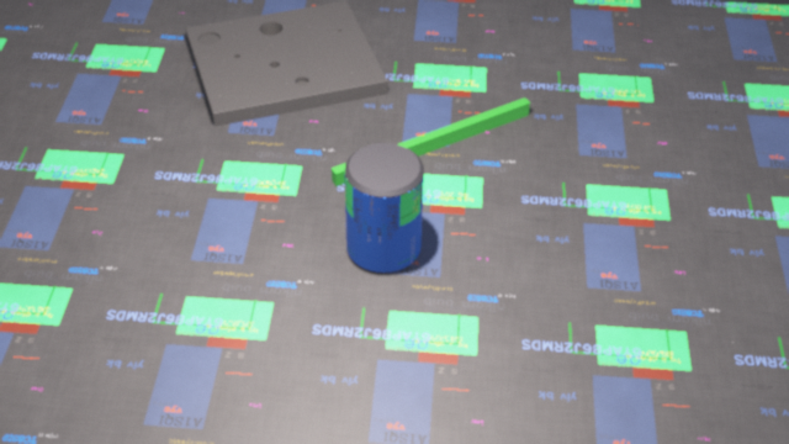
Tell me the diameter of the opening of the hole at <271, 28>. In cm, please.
2.8

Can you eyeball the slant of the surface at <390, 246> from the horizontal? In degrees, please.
90

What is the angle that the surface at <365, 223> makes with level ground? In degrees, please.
90

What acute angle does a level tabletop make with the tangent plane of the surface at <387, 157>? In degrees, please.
0

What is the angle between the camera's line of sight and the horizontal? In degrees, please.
45

